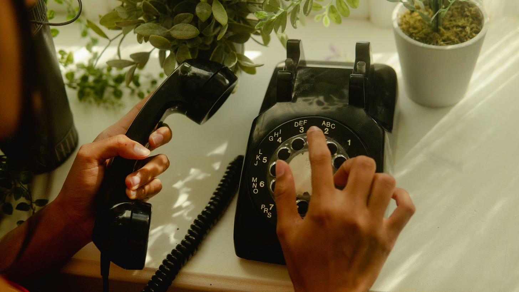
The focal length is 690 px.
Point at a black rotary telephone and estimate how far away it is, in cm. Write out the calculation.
Pixel: (287, 125)
Endpoints: (234, 245), (369, 45)
Apparent size = sqrt((369 - 234)^2 + (245 - 45)^2) = 241 px
Actual size: about 22.2 cm
Depth = focal length * actual size / apparent size = 690 * 22.2 / 241 = 63.6 cm
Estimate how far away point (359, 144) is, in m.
0.613
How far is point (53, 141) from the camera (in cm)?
70.4
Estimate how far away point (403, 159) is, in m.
0.690
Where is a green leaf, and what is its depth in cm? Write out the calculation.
Pixel: (151, 29)
Endpoints: (133, 29), (167, 30)
Apparent size = sqrt((167 - 133)^2 + (30 - 29)^2) = 34 px
Actual size: about 3.2 cm
Depth = focal length * actual size / apparent size = 690 * 3.2 / 34 = 64.9 cm
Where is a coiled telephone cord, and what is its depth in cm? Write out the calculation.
Pixel: (197, 229)
Endpoints: (153, 291), (243, 156)
Apparent size = sqrt((243 - 153)^2 + (291 - 156)^2) = 162 px
Actual size: about 15.2 cm
Depth = focal length * actual size / apparent size = 690 * 15.2 / 162 = 64.7 cm
